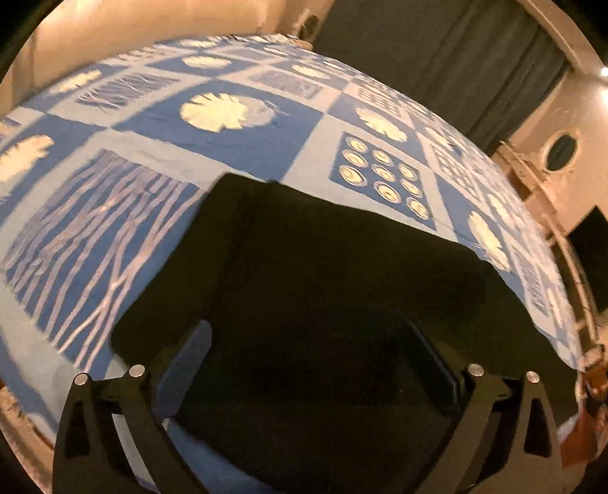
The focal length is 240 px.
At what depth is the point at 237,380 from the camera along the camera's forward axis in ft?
0.327

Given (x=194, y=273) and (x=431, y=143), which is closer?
(x=194, y=273)

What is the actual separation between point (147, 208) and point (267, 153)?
5.32 inches

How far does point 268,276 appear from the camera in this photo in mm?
135

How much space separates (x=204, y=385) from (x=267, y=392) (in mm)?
31

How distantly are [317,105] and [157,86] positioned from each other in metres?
0.291

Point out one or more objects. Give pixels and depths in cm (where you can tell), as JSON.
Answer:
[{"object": "blue-and-white patterned bedspread", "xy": [235, 150], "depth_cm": 21.9}, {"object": "dark folded pants", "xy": [323, 273], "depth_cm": 14.3}, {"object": "round-framed mirror", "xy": [560, 151]}]

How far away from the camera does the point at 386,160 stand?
33.0 cm

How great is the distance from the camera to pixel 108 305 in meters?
0.097

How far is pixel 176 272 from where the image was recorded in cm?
12.0

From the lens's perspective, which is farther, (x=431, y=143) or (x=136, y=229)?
(x=431, y=143)

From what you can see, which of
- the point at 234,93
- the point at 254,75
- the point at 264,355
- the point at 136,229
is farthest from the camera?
the point at 254,75

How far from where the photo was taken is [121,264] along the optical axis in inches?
4.49

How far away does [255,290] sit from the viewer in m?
0.128

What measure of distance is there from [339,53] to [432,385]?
3.006 metres

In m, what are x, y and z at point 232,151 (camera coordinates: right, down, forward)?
(-0.071, -0.095, 0.215)

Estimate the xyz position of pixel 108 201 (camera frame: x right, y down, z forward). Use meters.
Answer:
(-0.148, -0.036, 0.132)

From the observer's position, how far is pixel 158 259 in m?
0.127
